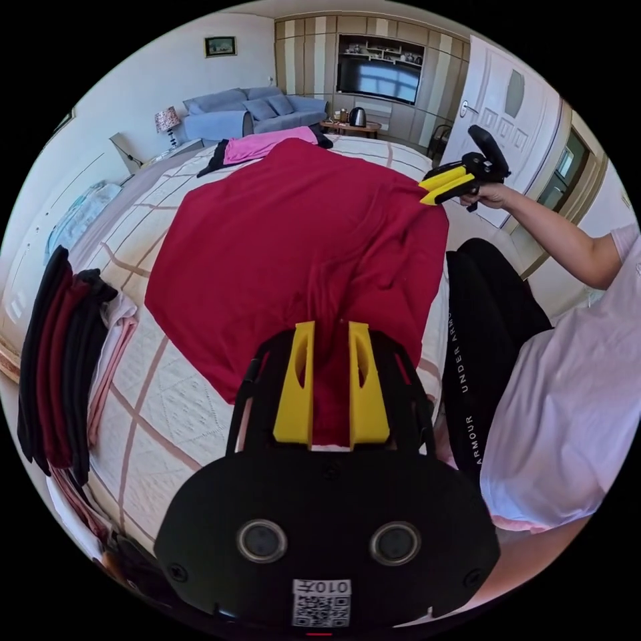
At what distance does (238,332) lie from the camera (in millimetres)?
179

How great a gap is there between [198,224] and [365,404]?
370 mm

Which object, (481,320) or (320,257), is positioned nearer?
(320,257)

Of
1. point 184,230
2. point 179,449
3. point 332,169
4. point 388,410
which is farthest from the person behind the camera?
point 332,169

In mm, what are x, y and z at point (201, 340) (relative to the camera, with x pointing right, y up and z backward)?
(-129, -15, -175)

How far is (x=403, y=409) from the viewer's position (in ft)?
0.226

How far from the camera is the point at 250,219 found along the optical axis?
25.5 cm

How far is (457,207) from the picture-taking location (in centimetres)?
142.4

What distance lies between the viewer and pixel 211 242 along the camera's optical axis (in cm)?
23.8

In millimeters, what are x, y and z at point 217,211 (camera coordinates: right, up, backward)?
(-194, 213, -274)

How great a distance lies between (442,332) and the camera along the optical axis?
23.8 cm

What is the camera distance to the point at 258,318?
0.607 feet

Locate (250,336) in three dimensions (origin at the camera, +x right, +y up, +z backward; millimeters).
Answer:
(-72, -10, -177)

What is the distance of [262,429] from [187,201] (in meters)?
0.481

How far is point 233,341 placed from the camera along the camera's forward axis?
0.174 metres

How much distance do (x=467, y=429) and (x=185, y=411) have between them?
42.4cm

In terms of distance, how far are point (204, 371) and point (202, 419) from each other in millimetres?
49

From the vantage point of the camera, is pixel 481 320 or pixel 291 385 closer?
pixel 291 385

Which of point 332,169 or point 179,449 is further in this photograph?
point 332,169

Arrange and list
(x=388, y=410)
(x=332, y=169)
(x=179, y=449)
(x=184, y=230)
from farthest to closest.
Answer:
(x=332, y=169), (x=184, y=230), (x=179, y=449), (x=388, y=410)

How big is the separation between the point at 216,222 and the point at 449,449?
66.1cm

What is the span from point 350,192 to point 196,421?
39.9 cm

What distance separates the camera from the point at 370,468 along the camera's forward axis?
46 millimetres
